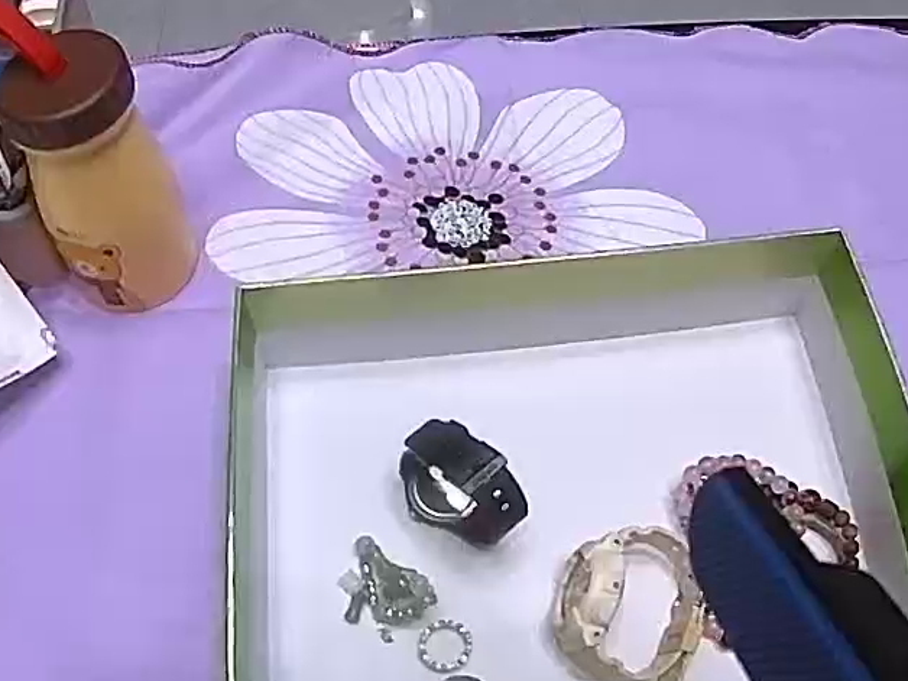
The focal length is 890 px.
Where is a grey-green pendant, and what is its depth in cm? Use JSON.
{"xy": [383, 584], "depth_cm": 34.7}
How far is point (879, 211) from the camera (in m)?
0.445
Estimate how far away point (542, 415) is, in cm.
39.5
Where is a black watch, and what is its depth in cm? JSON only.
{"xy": [463, 483], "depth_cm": 31.6}
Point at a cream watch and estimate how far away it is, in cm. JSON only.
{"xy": [615, 613], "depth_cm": 33.3}
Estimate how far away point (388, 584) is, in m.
0.348
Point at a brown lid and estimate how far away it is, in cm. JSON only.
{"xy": [64, 94], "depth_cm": 36.1}
